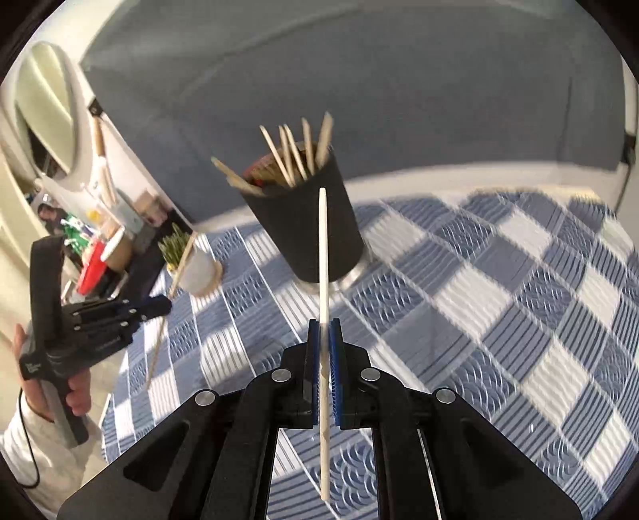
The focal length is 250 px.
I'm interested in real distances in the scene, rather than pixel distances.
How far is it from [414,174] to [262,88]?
308mm

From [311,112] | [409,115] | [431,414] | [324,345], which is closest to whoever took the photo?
[431,414]

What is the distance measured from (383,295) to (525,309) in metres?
0.177

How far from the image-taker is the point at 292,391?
74mm

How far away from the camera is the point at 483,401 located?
6.67 inches

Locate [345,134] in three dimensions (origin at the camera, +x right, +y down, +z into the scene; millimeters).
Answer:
(46, -224, 372)

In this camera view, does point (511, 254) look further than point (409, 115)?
No

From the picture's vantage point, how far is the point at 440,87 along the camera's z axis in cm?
26.5

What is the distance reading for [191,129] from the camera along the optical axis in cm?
38.6

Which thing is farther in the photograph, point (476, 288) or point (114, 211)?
point (114, 211)

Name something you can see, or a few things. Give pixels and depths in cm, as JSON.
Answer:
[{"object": "black cup", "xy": [303, 223], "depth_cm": 23.9}]

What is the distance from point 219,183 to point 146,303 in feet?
1.227

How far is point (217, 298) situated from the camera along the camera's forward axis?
389mm

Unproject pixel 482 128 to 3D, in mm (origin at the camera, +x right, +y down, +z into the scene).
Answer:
(276, -234, 297)

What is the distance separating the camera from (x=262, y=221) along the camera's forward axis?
0.253 metres

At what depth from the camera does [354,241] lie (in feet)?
0.959

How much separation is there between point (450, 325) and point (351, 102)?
0.345m

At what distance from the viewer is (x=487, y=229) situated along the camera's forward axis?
0.279m
